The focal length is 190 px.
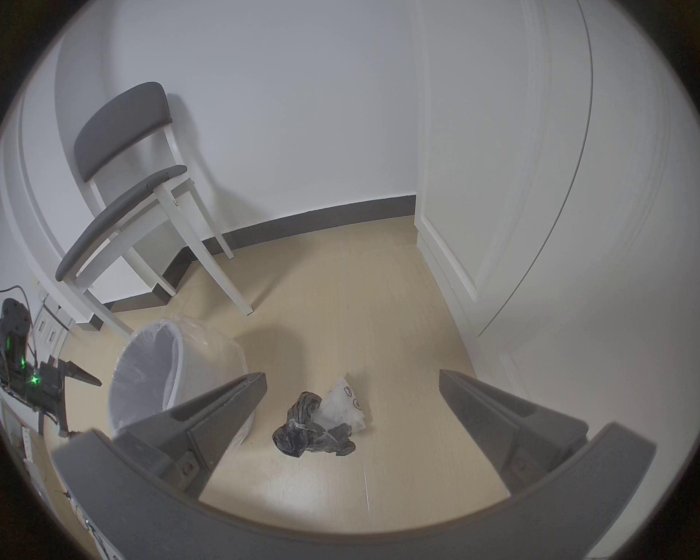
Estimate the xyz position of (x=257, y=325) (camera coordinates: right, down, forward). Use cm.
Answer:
(-26.5, 12.9, 50.4)

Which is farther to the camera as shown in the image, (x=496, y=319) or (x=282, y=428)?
(x=496, y=319)

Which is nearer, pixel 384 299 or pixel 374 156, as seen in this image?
pixel 384 299

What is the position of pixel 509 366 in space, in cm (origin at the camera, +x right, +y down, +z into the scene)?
(23.8, 12.9, 21.5)

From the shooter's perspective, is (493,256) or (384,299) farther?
(384,299)

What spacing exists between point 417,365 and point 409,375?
0.03 m

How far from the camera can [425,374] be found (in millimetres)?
362

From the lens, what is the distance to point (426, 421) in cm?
29.8

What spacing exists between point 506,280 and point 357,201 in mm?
622

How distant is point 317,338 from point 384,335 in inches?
6.56

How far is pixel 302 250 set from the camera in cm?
71.1

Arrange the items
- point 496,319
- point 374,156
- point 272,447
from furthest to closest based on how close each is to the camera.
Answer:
point 374,156
point 272,447
point 496,319

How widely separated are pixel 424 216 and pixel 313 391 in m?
0.52

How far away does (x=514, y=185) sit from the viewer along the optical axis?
0.548 ft

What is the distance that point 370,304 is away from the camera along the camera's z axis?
504mm

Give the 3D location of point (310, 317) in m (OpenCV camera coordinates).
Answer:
(-0.107, 0.101, 0.501)

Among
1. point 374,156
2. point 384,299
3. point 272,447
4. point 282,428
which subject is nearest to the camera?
point 282,428

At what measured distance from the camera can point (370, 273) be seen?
58.0 centimetres

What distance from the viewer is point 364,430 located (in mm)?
305

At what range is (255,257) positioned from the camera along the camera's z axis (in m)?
0.73

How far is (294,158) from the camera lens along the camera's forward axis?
0.58 m

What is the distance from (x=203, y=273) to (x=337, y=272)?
0.63 meters

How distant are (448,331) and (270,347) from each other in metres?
0.45
